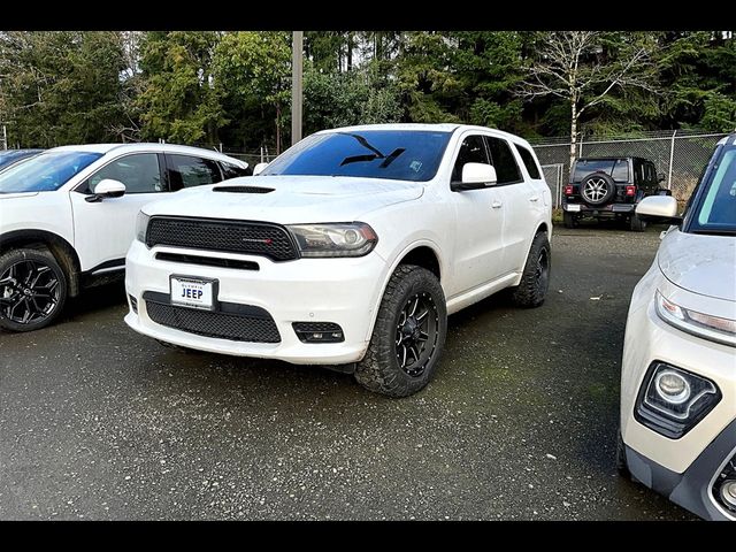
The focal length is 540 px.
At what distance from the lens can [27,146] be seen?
111 ft

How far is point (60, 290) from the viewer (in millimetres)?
4750

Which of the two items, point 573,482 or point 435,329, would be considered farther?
point 435,329

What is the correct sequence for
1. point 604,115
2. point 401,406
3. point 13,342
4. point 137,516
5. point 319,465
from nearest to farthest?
point 137,516, point 319,465, point 401,406, point 13,342, point 604,115

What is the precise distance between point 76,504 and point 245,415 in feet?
3.21

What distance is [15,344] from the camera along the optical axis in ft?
14.0

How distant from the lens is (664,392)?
1.87 metres

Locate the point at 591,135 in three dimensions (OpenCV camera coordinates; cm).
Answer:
(868, -547, 2100)

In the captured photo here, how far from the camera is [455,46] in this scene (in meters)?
24.0

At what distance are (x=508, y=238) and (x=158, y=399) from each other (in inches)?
119

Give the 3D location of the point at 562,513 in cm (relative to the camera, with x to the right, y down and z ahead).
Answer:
(82, 99, 227)

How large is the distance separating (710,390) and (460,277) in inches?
87.0

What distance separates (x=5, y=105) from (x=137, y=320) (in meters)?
37.3

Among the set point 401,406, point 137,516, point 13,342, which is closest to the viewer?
point 137,516

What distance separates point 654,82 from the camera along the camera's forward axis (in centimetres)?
2022

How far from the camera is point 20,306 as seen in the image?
4551mm

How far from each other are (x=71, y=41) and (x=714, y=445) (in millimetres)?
38600

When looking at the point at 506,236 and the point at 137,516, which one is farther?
the point at 506,236

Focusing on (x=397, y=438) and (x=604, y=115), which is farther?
(x=604, y=115)

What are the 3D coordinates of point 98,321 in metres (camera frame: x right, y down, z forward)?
(-2.46, 0.41, 4.94)

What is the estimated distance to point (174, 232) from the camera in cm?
314

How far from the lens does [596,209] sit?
1241cm

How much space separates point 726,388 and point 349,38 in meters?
27.8
